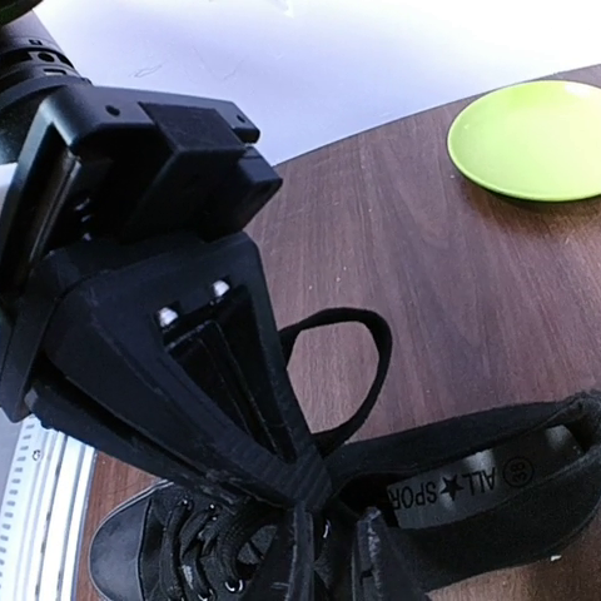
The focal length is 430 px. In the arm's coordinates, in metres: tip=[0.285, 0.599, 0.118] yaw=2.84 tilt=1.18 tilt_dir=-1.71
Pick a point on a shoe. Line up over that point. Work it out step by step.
Shoe: at (487, 491)
Going straight down, the gripper lands at: (412, 562)
Gap right in the image ≈ 0.037 m
Gap up in the image ≈ 0.022 m
Image right, in the arm's axes = (cos(yaw), sin(yaw)) = (cos(2.84), sin(2.84)) = (-0.955, 0.297)
Image up, in the arm's axes = (-sin(yaw), cos(yaw)) = (-0.297, -0.955)
Move = gap right * image right + gap up * image up = 0.037 * (-0.955, 0.297) + 0.022 * (-0.297, -0.955) = (-0.042, -0.010) m
Goal = tip + move = (0.285, 0.599) + (-0.042, -0.010) = (0.243, 0.589) m
Distance to move = sqrt((-0.042)^2 + (-0.010)^2) = 0.043 m
Lined up before moving (within 0.02 m)? 0.043 >= 0.02, so no
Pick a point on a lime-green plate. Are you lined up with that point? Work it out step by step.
Lime-green plate: at (537, 140)
Going straight down, the gripper lands at: (412, 562)
Gap right in the image ≈ 0.140 m
Gap up in the image ≈ 0.252 m
Image right, in the arm's axes = (cos(yaw), sin(yaw)) = (cos(2.84), sin(2.84)) = (-0.955, 0.297)
Image up, in the arm's axes = (-sin(yaw), cos(yaw)) = (-0.297, -0.955)
Move = gap right * image right + gap up * image up = 0.140 * (-0.955, 0.297) + 0.252 * (-0.297, -0.955) = (-0.209, -0.199) m
Goal = tip + move = (0.285, 0.599) + (-0.209, -0.199) = (0.076, 0.400) m
Distance to move = sqrt((-0.209)^2 + (-0.199)^2) = 0.289 m
Lined up (within 0.02 m)? 0.289 >= 0.02, so no
